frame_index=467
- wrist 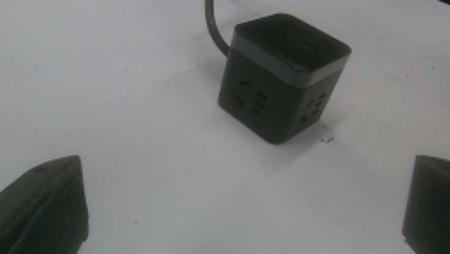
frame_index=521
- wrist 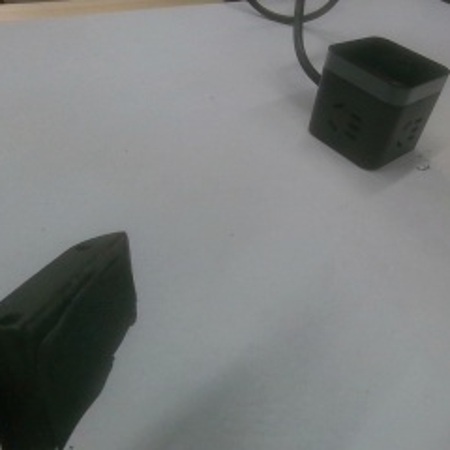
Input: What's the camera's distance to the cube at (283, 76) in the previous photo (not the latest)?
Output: Its depth is about 21.3 cm.
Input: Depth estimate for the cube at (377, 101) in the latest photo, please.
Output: The camera is 22.7 cm from the cube at (377, 101) in the latest photo.
